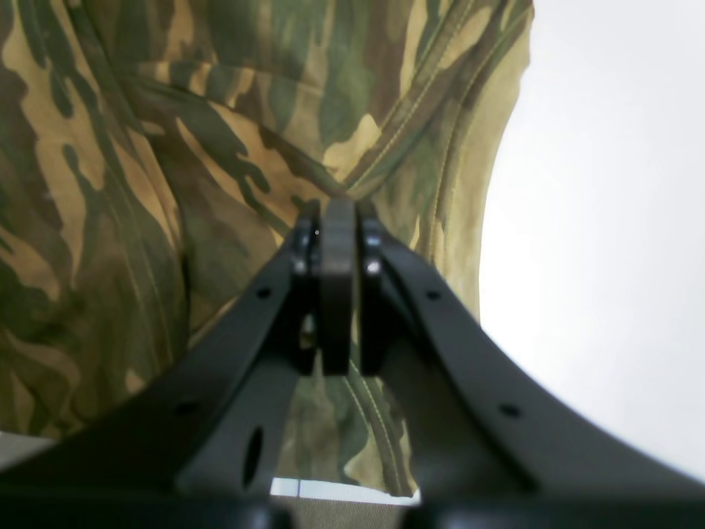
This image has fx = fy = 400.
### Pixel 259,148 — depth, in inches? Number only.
6.5

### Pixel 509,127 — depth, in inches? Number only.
7.2

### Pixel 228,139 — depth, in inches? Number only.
6.5

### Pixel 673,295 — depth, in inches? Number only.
7.6

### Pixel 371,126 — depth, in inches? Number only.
6.5

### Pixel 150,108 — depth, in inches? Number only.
6.4

